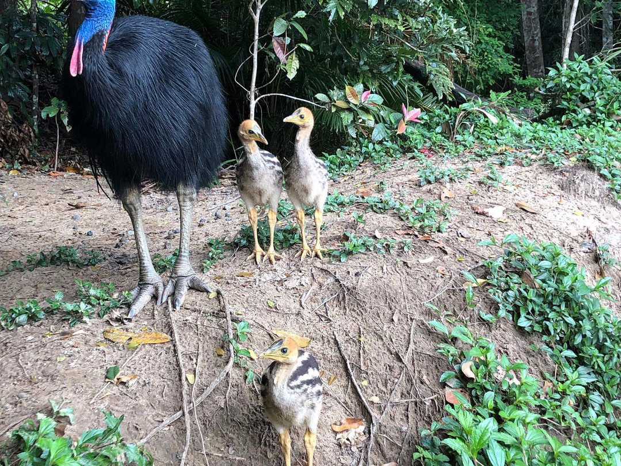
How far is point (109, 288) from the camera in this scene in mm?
3395

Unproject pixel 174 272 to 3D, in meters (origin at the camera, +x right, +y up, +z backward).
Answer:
(-0.91, -0.27, -3.48)

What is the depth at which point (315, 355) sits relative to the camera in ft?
9.71

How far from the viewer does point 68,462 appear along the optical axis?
1898mm

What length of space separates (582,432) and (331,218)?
229 centimetres

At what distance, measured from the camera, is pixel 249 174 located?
3537 millimetres

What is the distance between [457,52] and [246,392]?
5.93m

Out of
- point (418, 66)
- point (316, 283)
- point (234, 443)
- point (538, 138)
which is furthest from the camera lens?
point (418, 66)

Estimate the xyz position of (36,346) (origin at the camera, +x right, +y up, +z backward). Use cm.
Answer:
(-148, -61, -279)

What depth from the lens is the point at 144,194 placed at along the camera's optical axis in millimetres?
6110

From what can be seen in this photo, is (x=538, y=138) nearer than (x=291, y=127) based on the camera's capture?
Yes

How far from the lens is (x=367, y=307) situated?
322 cm

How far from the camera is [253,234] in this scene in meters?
3.81

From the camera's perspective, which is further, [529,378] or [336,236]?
[336,236]

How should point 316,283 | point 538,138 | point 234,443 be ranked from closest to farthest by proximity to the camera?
point 234,443 < point 316,283 < point 538,138

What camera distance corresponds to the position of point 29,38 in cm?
606

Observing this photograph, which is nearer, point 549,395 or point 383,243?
point 549,395

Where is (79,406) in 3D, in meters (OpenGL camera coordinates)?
(-1.09, -0.82, -2.43)

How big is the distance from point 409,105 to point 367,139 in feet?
3.37

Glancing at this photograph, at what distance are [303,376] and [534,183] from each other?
10.6 ft

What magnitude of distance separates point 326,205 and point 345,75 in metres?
2.41

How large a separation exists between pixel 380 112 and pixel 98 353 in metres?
3.67

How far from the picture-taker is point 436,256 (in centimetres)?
356
